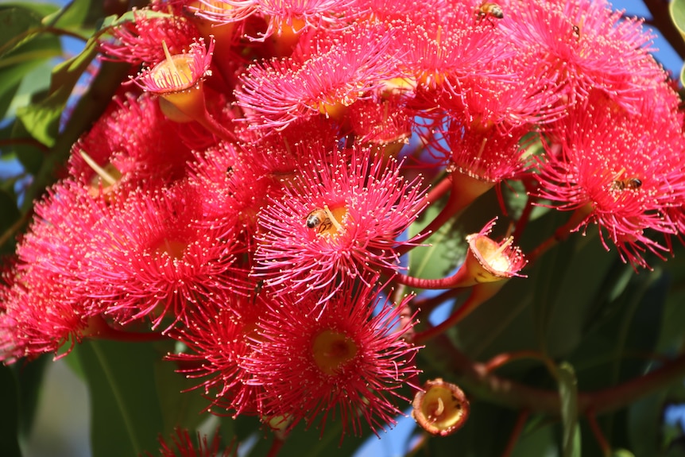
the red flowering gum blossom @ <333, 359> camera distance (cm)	40.2
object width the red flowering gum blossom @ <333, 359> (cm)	5.3
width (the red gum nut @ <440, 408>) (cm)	1.8
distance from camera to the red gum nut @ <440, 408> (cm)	40.7
